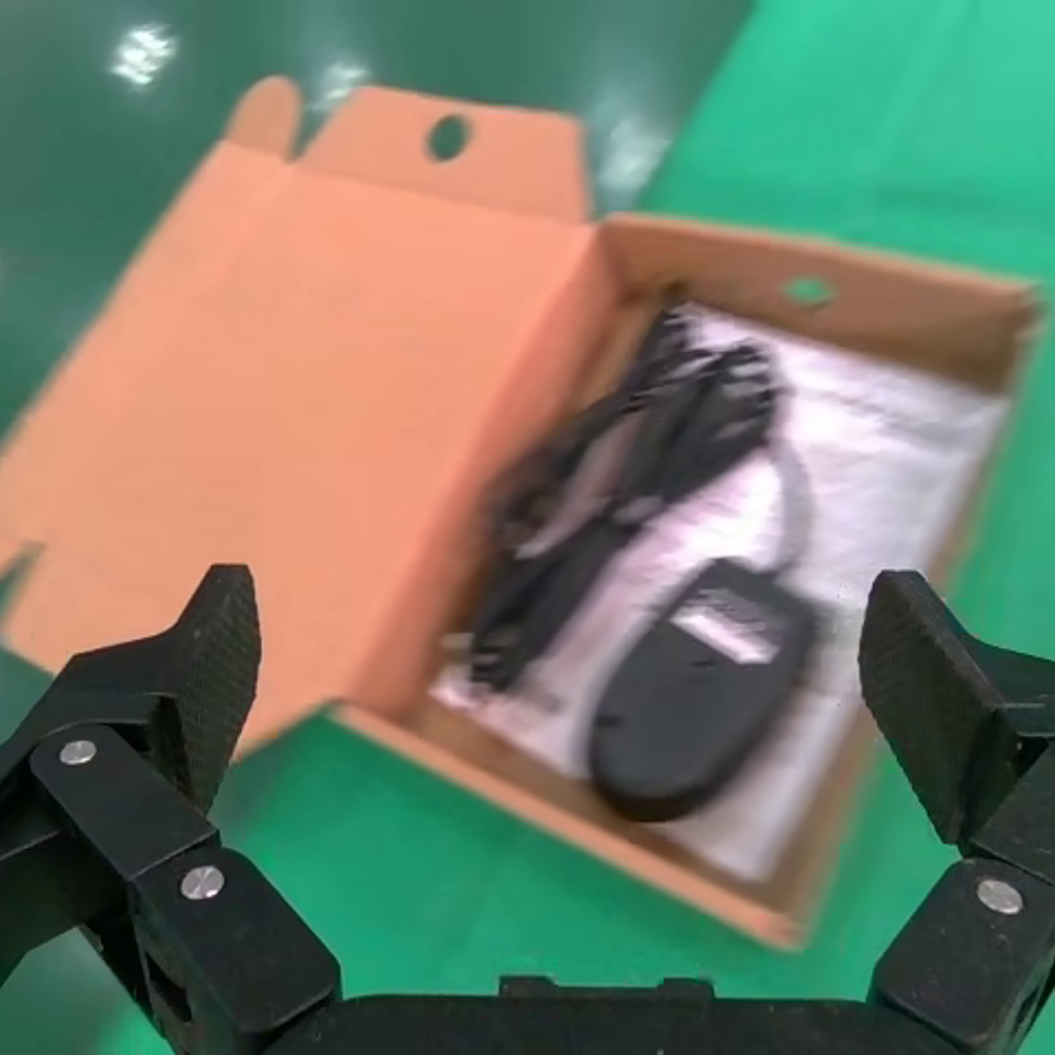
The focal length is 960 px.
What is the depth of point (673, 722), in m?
0.345
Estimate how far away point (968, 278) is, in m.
0.342
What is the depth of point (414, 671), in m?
0.390
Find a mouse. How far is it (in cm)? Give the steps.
Position in the image: (695, 700)
Opposite edges: (609, 805), (782, 589)
Apparent size = √((782 - 609)² + (805 - 589)²) = 277 px
Real size ≈ 10.1 cm
Depth = focal length · real size / apparent size = 960 · 10.1 / 277 = 35.0 cm
